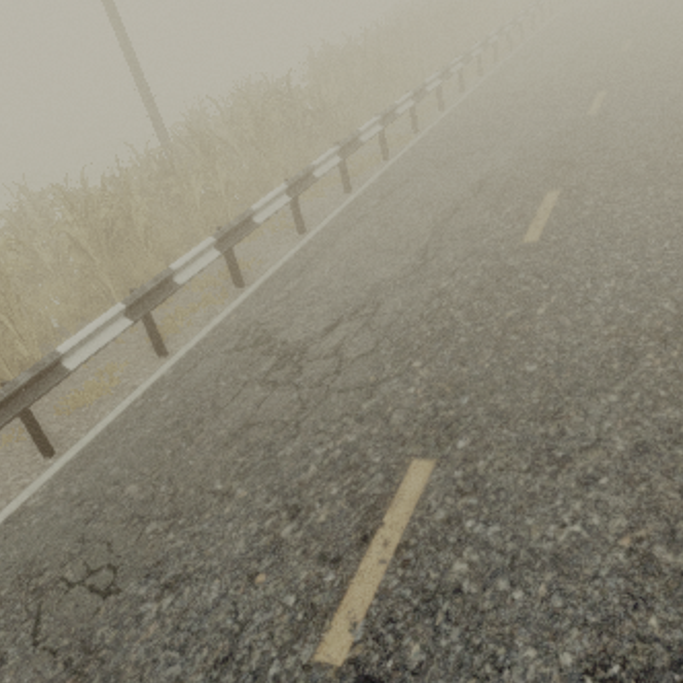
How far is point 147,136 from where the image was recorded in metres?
31.3

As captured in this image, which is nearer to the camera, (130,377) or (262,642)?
(262,642)

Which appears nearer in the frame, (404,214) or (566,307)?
(566,307)

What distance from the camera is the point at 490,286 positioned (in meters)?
7.15

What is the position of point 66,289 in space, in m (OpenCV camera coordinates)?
(-4.17, -0.75, 10.09)

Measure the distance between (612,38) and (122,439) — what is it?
18.5m

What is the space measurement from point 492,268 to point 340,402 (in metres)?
2.79

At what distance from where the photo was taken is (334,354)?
6.65 metres

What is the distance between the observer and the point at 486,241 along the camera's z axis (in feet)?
27.3

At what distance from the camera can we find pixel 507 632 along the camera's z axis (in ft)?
11.1

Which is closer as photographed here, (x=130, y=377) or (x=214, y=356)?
(x=214, y=356)

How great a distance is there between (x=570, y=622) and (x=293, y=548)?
181 cm

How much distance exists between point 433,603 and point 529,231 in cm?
569

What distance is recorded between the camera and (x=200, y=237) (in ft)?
41.0

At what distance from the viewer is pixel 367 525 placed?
4324 millimetres

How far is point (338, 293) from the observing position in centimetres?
810

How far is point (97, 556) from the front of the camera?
475 cm

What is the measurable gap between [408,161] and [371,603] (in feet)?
35.1

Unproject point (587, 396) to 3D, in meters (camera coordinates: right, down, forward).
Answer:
(1.89, 0.44, 5.07)

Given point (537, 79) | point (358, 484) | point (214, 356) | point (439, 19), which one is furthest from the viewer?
point (439, 19)

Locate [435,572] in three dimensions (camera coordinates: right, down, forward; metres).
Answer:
(0.56, 1.40, 3.83)

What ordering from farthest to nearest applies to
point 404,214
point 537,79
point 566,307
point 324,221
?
point 537,79 > point 324,221 > point 404,214 > point 566,307
